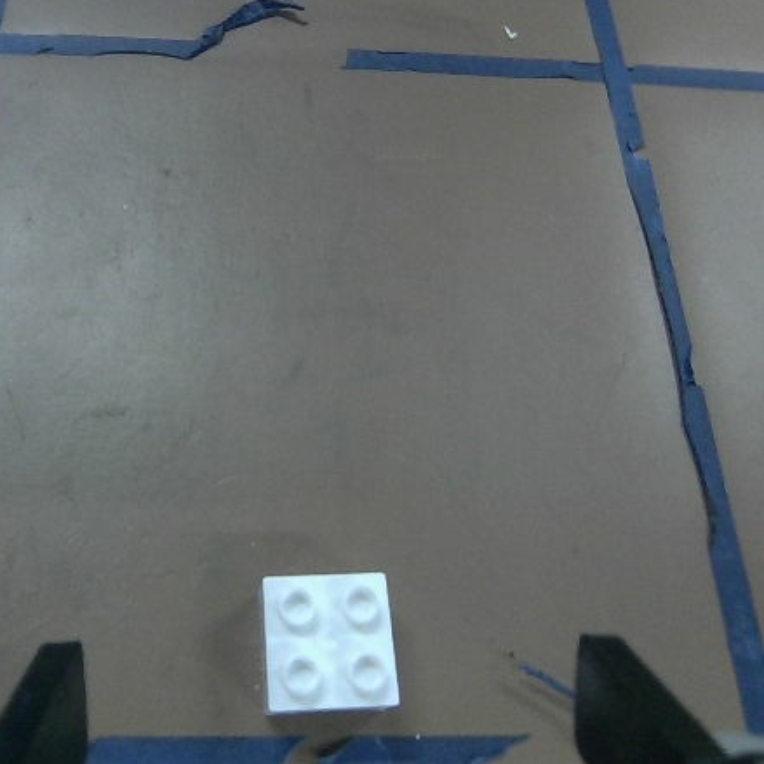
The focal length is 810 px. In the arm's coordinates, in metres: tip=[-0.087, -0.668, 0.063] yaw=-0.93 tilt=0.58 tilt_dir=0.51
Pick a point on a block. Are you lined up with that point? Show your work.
Block: pixel (326, 623)
Spot straight below the gripper: (304, 679)
Error right in the image ≈ 0.006 m
Error up in the image ≈ 0.013 m
Image right, in the arm's axes = (cos(yaw), sin(yaw)) = (cos(-0.93), sin(-0.93)) = (0.598, -0.802)
Image up, in the arm's axes = (-sin(yaw), cos(yaw)) = (0.802, 0.598)
Move = error right * image right + error up * image up = 0.006 * (0.598, -0.802) + 0.013 * (0.802, 0.598) = (0.014, 0.003) m
New position = tip + move = (-0.087, -0.668) + (0.014, 0.003) = (-0.073, -0.665) m
Distance to move = sqrt(0.014^2 + 0.003^2) = 0.014 m
Lined up (within 0.02 m)? 0.014 < 0.02, so yes
